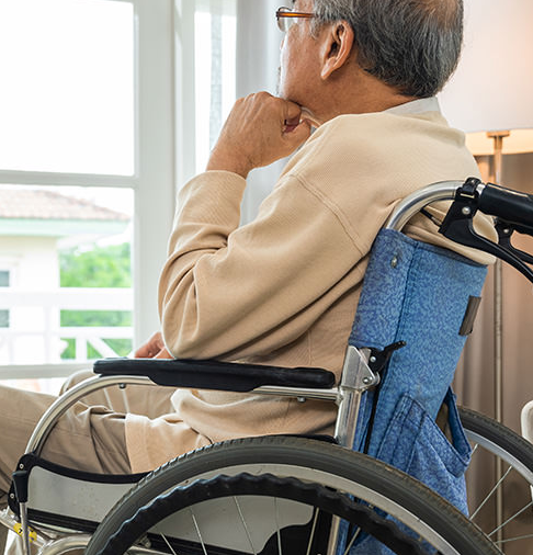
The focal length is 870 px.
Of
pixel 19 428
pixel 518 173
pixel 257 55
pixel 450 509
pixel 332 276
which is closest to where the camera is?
pixel 450 509

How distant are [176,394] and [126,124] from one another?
1.12m

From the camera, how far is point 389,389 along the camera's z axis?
0.91 m

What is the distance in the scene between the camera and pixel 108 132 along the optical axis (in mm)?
2096

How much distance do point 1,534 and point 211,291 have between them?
1.59 feet

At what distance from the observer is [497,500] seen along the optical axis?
2.02 meters

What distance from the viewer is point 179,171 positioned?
6.81 ft

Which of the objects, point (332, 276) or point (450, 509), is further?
point (332, 276)

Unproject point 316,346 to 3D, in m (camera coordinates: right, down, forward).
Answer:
(0.06, 0.08, 0.98)

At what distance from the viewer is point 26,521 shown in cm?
100

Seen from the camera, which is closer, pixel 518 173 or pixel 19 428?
pixel 19 428

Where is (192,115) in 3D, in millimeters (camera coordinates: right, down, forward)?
(-175, -381, 2057)

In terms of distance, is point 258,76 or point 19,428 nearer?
point 19,428

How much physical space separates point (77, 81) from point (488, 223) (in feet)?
4.30

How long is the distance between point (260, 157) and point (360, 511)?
1.66ft

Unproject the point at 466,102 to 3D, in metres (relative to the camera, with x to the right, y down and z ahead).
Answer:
(0.43, -0.38, 1.90)

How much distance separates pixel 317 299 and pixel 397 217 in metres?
0.13

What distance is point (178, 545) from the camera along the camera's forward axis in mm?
922

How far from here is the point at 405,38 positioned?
1.08 meters

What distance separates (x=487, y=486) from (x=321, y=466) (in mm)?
1423

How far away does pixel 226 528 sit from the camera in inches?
35.0

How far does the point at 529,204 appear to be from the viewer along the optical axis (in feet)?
2.63

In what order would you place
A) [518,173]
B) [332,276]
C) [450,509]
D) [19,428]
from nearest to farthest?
1. [450,509]
2. [332,276]
3. [19,428]
4. [518,173]
